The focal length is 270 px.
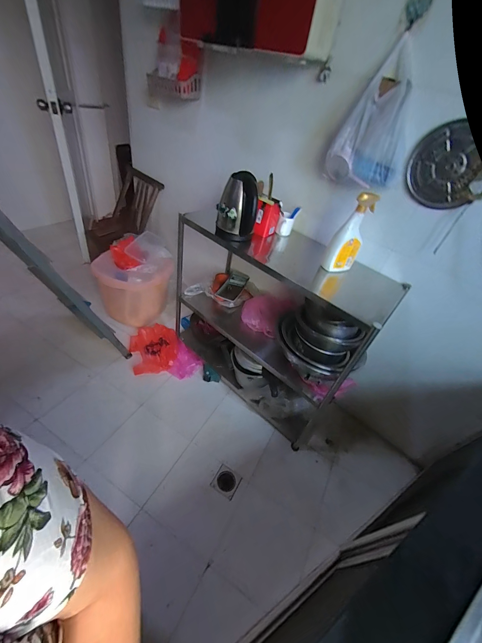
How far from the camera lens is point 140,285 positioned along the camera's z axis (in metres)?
1.45

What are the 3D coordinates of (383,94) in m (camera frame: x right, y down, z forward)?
(0.416, -0.665, 0.794)

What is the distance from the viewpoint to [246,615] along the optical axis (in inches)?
33.26

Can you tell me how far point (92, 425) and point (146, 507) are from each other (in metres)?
0.42

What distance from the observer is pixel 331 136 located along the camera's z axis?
3.202ft

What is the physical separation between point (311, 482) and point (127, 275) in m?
1.34

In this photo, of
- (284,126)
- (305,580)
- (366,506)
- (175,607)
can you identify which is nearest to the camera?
(175,607)

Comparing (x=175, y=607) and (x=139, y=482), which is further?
(x=139, y=482)

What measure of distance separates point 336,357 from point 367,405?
0.52 metres

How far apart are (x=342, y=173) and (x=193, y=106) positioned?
884 mm

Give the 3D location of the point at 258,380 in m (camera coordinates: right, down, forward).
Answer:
(0.083, 0.275, 1.268)

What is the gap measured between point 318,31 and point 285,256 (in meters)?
0.77

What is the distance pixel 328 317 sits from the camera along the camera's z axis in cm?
101.0

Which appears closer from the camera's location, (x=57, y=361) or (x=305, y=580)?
(x=305, y=580)

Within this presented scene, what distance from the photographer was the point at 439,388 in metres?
1.15

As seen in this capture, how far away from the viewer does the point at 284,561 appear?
0.95m

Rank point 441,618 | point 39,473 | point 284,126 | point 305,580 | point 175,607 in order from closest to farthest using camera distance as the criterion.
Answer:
point 39,473 < point 441,618 < point 175,607 < point 305,580 < point 284,126

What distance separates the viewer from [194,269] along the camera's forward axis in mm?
1537

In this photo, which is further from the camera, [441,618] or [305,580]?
[305,580]

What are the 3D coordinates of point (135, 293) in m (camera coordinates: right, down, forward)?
(-0.566, -0.152, 1.460)

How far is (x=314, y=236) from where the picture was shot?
1268mm

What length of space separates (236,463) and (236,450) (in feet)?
0.17

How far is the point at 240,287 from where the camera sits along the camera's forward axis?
1518mm
